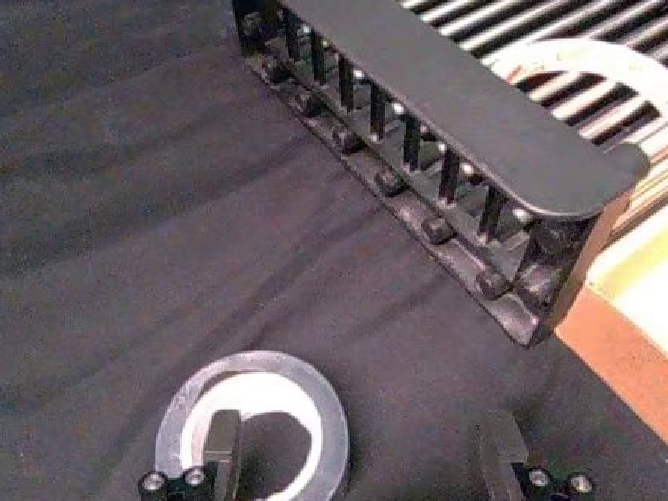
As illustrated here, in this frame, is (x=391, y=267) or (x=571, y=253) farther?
(x=391, y=267)

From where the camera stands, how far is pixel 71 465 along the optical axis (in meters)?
0.20

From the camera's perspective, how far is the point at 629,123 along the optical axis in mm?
274

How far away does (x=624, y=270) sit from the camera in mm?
205

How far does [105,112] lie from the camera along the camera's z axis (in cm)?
30.9

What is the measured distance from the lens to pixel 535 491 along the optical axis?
0.15 meters

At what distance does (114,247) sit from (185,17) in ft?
0.56

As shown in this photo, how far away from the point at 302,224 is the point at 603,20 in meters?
0.20

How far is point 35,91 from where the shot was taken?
1.061 feet

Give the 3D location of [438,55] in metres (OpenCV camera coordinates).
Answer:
(0.032, -0.060, 0.183)

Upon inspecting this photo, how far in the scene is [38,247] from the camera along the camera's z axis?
10.22 inches

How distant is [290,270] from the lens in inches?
9.63

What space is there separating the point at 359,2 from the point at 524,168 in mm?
91

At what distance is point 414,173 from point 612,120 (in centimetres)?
9.9

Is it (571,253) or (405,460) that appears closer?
(571,253)

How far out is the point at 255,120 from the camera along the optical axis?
29.9 centimetres

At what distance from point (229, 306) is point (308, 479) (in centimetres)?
8.4

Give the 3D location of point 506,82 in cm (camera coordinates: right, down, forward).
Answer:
(5.1, -4.9, 17.3)

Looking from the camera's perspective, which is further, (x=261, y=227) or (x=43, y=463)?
(x=261, y=227)

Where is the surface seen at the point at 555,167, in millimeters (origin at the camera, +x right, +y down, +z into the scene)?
(57, -22, 153)

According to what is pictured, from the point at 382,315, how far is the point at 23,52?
0.27 m

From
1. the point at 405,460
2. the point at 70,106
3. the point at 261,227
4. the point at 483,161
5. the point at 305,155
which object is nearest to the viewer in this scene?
the point at 483,161

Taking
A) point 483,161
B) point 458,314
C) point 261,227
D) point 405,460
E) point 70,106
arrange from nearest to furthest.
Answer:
1. point 483,161
2. point 405,460
3. point 458,314
4. point 261,227
5. point 70,106
